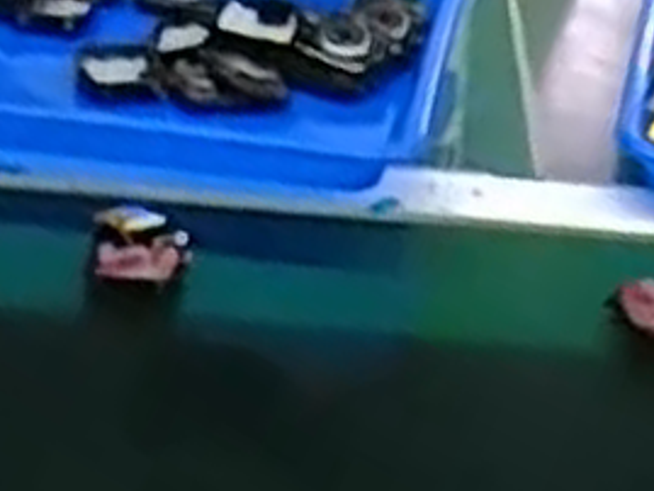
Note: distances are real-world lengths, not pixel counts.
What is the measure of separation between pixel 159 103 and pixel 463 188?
0.471 ft

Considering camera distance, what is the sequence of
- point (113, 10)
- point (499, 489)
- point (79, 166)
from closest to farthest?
point (499, 489) < point (79, 166) < point (113, 10)

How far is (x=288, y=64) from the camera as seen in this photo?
82.0 cm

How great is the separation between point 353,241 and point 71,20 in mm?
193

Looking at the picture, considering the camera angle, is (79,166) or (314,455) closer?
(314,455)

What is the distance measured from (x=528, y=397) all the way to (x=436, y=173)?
5.14 inches

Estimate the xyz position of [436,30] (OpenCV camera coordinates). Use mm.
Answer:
(53, -103, 847)

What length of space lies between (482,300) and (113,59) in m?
0.209

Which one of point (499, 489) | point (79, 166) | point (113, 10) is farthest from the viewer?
point (113, 10)

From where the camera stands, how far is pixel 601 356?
0.698m

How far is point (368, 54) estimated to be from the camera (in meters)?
0.831

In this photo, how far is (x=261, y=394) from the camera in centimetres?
70.2

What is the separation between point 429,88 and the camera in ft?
2.658

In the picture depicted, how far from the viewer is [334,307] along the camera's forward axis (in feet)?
2.317

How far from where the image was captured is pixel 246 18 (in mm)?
834

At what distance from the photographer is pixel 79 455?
2.291 feet

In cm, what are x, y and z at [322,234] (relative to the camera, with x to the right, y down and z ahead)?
(-0.2, -0.5, 76.6)

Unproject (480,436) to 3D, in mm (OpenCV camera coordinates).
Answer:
(61, 76, 696)

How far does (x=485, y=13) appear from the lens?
964mm

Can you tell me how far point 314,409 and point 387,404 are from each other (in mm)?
29

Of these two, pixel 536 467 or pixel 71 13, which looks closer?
pixel 536 467

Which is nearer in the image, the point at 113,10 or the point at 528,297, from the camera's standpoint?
the point at 528,297

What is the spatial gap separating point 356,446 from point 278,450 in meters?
0.031
